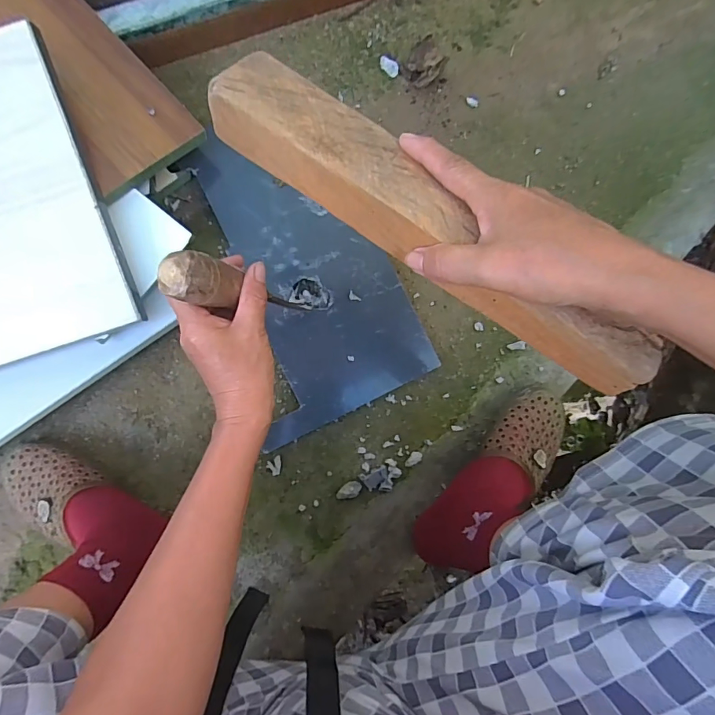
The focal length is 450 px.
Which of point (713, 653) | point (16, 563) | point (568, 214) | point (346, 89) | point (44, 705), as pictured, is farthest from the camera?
point (346, 89)

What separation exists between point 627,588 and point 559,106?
23.90 inches

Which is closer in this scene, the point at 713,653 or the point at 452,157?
the point at 713,653

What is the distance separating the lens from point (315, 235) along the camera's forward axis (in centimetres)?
52.7

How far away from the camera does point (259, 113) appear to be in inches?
10.88

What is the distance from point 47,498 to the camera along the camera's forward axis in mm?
453

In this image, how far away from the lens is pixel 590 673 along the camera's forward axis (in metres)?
0.211

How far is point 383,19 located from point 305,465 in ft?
1.886

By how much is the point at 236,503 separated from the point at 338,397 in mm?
229

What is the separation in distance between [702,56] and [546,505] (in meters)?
0.686

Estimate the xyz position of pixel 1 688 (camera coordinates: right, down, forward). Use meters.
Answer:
(-0.193, 0.180, 0.245)

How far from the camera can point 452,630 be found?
0.318 meters

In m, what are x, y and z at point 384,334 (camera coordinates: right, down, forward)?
(0.032, -0.027, 0.527)

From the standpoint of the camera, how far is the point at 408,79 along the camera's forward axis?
578 mm

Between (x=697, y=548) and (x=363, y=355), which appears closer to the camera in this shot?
(x=697, y=548)

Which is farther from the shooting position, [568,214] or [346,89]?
[346,89]

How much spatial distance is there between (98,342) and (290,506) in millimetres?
269

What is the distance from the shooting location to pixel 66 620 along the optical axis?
0.330 meters

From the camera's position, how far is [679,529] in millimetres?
220

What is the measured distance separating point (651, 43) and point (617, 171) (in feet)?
0.671

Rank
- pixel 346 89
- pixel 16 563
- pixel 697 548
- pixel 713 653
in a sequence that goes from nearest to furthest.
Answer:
pixel 713 653 → pixel 697 548 → pixel 16 563 → pixel 346 89

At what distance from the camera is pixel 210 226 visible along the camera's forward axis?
53.4cm

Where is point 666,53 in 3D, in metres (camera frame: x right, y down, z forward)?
(0.425, -0.418, 0.621)
